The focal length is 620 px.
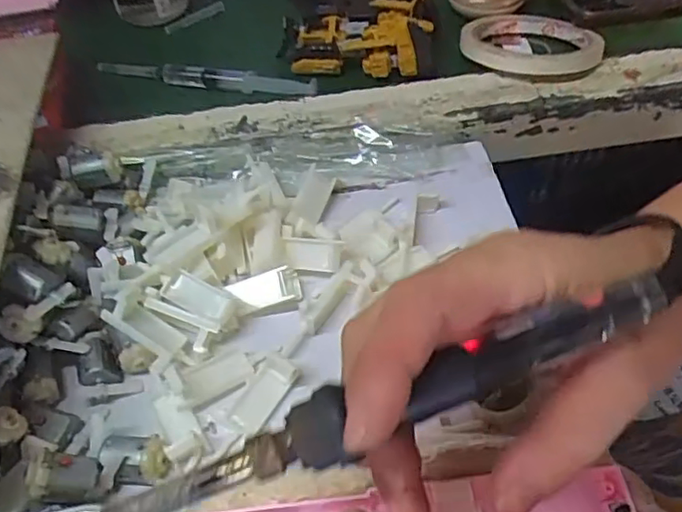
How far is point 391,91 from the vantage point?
0.431 meters

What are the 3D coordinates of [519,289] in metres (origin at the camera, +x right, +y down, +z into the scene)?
(0.052, 0.010, 0.181)

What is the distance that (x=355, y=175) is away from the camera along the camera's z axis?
0.399 m

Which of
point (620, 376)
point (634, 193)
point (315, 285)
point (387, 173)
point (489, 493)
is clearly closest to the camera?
point (620, 376)

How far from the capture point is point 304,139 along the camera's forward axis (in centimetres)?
40.5

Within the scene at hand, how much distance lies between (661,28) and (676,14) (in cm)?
1.4

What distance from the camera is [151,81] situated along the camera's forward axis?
47.0 centimetres

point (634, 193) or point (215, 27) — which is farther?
point (215, 27)

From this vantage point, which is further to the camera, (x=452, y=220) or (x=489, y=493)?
(x=452, y=220)

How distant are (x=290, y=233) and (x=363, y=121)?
10.3 cm

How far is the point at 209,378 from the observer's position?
1.021 ft

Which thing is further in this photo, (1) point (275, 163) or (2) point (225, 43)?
(2) point (225, 43)

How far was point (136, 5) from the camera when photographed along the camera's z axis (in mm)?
517

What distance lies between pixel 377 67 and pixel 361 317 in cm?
30.0

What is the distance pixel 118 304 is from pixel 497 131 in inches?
10.65

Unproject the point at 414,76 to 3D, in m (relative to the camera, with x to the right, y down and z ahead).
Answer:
(0.053, -0.129, 0.447)

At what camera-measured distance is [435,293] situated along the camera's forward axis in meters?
0.167

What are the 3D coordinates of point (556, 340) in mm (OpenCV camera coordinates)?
(62, 24, 177)

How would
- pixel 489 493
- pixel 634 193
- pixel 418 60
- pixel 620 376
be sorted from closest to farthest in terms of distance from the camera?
pixel 620 376
pixel 489 493
pixel 418 60
pixel 634 193

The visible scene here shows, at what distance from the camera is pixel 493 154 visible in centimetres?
44.1

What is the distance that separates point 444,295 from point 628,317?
0.193 ft

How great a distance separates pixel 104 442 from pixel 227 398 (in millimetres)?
59

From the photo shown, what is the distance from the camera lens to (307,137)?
0.406 m
